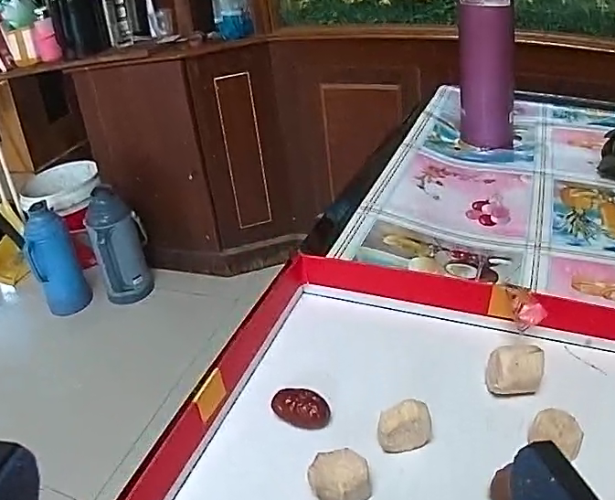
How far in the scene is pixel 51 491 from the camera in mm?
1091

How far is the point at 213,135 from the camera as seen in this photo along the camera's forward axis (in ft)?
5.081

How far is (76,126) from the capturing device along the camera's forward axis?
2.063 meters

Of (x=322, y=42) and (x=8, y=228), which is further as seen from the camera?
(x=8, y=228)

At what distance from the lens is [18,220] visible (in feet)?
6.243

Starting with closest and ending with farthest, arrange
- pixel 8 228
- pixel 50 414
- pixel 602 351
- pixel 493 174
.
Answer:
pixel 602 351
pixel 493 174
pixel 50 414
pixel 8 228

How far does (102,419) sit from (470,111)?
1.128 m

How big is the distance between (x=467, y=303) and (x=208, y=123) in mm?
1308

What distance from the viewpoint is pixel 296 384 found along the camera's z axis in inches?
11.80

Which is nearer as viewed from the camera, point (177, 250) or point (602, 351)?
point (602, 351)

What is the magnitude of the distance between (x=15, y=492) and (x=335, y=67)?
146.4cm

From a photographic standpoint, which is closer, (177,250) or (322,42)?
(322,42)

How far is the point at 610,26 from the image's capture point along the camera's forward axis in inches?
47.25

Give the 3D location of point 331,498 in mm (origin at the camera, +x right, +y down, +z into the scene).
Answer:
(11, 105, 223)

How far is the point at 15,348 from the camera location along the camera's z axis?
1.541 metres

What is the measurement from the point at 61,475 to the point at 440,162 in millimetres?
1089

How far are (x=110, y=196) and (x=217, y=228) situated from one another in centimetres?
33.8

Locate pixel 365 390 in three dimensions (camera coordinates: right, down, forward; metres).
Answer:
(0.031, 0.075, 0.294)

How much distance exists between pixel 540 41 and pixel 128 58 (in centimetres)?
108.1

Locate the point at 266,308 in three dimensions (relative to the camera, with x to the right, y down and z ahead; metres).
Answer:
(-0.024, 0.034, 0.322)

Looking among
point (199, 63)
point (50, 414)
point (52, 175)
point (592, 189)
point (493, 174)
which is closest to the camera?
point (592, 189)

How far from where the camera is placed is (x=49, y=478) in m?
1.125

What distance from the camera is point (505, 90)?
1.878ft
